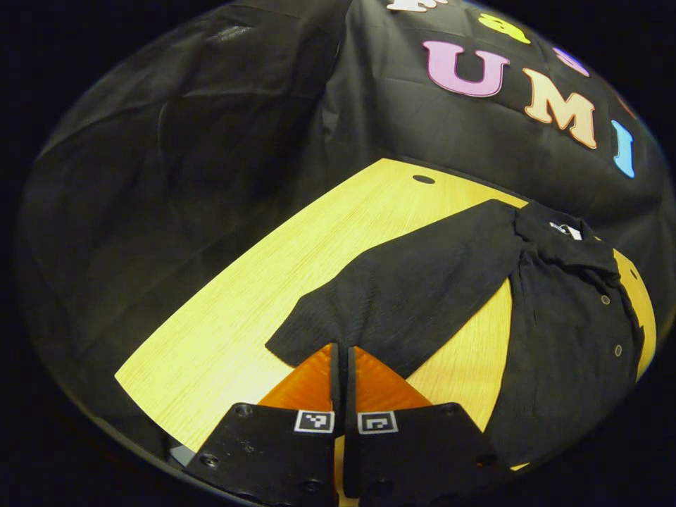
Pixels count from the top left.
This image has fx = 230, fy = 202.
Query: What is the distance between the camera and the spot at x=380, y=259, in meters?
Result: 0.213
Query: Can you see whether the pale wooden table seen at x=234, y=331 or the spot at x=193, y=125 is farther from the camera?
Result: spot at x=193, y=125
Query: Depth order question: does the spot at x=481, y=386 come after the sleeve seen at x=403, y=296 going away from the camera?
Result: no
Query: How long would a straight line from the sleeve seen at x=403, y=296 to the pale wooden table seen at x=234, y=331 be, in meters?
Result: 0.141
